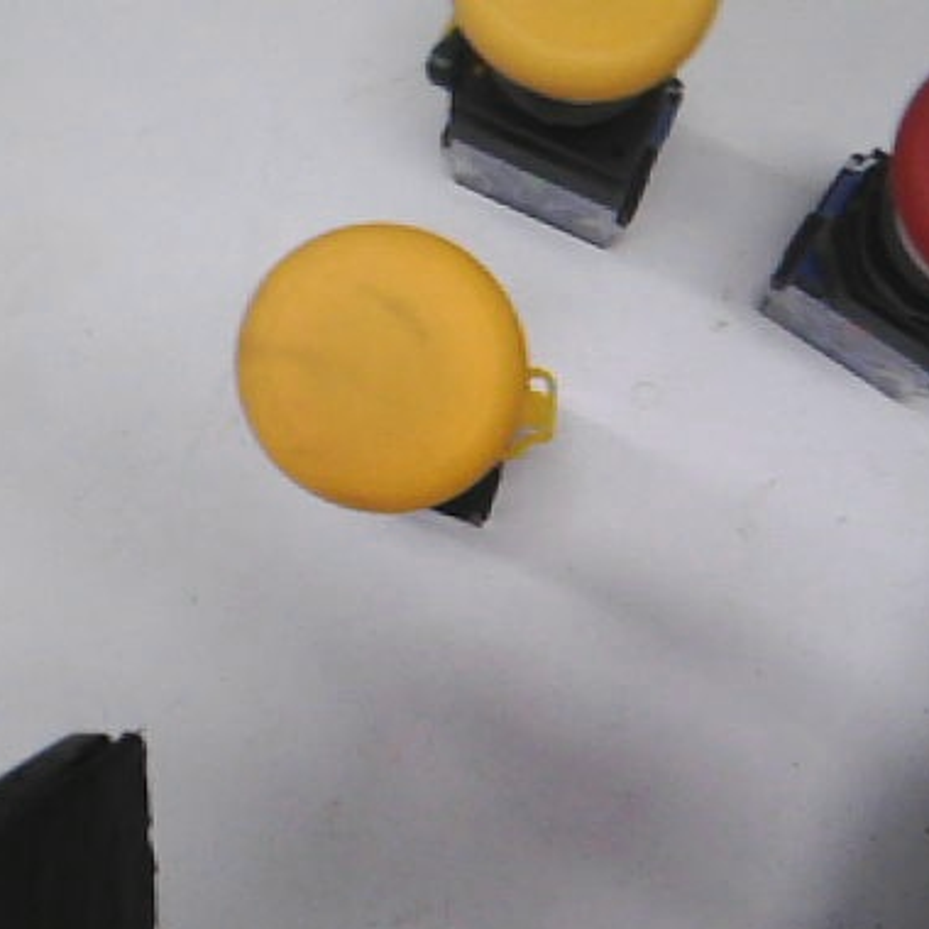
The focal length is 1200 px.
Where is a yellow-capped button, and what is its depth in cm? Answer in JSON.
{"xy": [575, 50], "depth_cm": 16.2}
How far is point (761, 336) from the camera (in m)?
0.24
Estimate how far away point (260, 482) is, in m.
0.23
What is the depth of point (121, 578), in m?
0.23
